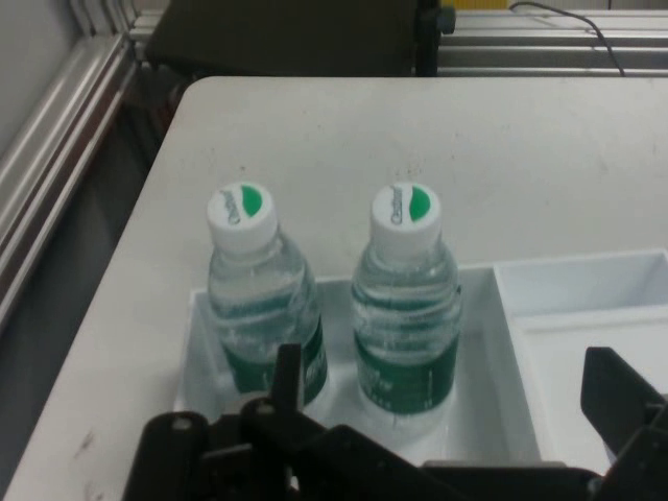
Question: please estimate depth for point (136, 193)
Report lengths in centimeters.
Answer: Roughly 105.4 centimeters.

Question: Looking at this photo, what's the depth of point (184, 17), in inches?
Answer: It's roughly 30.9 inches from the lens.

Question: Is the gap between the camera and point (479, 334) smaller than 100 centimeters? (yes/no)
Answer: yes

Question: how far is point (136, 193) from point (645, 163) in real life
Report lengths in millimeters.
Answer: About 782 millimeters.

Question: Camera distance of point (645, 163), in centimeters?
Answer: 54.8 centimeters, roughly.

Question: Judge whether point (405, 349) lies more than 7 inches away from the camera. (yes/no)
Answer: yes

